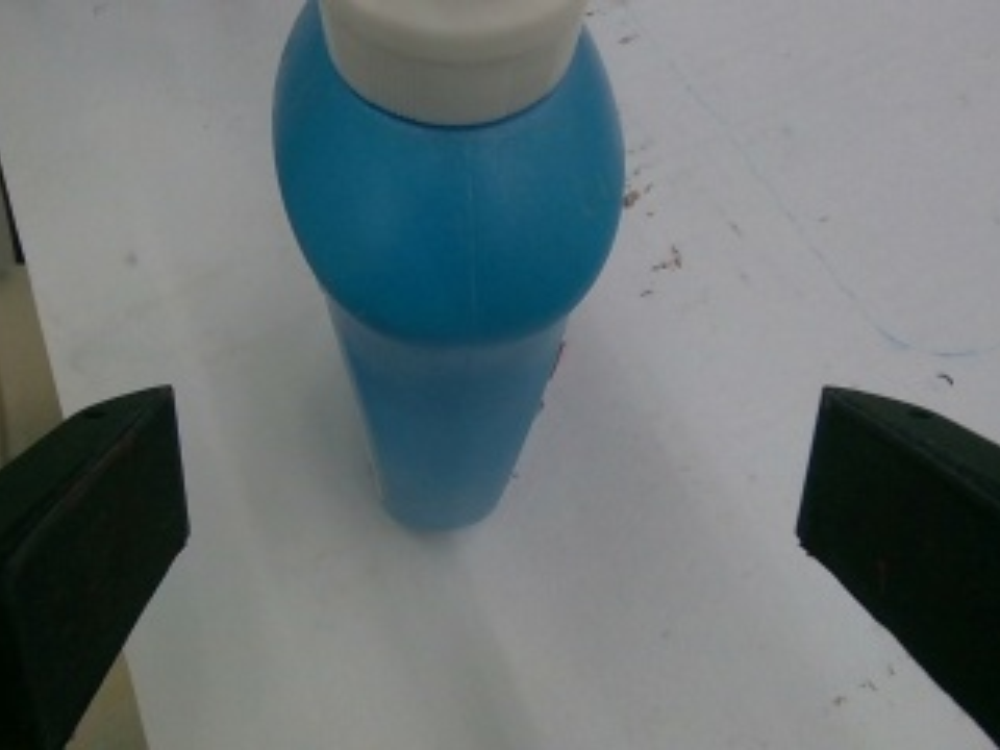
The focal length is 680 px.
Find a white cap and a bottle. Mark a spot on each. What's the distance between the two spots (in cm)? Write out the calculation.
White cap: pixel (454, 60), depth ≈ 7.0 cm
Bottle: pixel (448, 132), depth ≈ 8.3 cm
Difference in the image plane ≈ 0.3 cm
Depth difference = 8.3 - 7.0 = 1.3 cm
Total distance = √(difference in the image plane² + depth difference²) = √(0.3² + 1.3²) = 1.3 cm
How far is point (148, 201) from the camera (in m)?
0.293
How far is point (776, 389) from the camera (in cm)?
26.6
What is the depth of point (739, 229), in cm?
29.4
